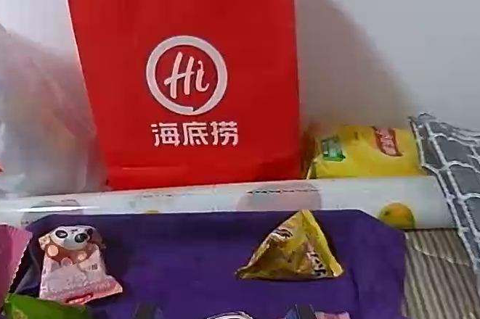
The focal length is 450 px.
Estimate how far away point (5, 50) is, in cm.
43.3
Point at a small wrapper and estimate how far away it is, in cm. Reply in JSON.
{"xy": [294, 251], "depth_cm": 36.3}
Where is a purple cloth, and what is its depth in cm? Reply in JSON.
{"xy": [177, 264], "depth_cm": 41.9}
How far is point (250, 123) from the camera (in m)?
0.45
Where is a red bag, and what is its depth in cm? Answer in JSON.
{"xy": [185, 45], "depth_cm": 41.6}
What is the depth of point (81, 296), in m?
0.37
